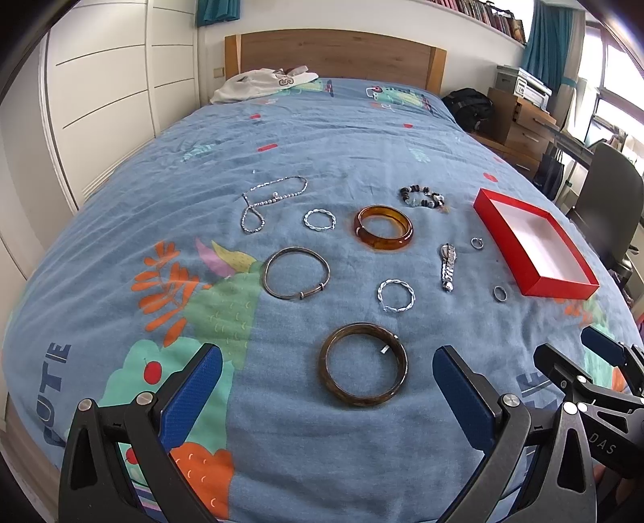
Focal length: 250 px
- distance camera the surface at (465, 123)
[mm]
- 1279 millimetres
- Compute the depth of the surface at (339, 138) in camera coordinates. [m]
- 0.542 metres
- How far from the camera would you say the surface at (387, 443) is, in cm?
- 14.9 centimetres
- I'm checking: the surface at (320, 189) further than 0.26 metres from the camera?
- Yes
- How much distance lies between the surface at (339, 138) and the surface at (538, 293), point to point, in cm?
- 53.1 centimetres
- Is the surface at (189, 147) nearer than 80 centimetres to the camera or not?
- Yes
